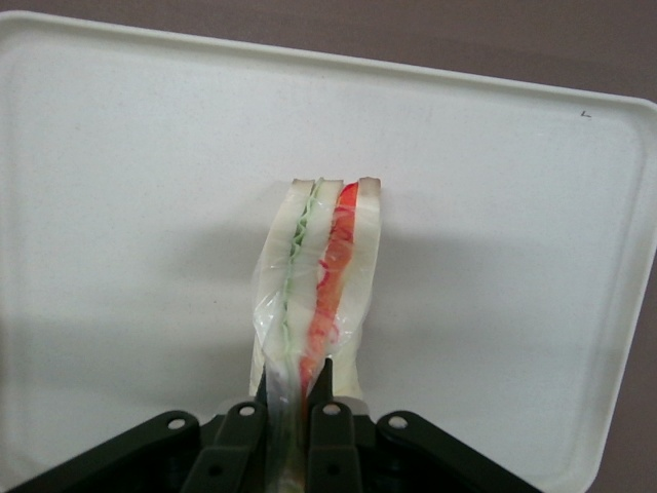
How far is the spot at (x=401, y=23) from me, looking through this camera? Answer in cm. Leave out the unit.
20.9
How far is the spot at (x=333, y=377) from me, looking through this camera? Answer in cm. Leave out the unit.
14.3
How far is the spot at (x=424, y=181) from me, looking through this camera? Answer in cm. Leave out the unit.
22.5
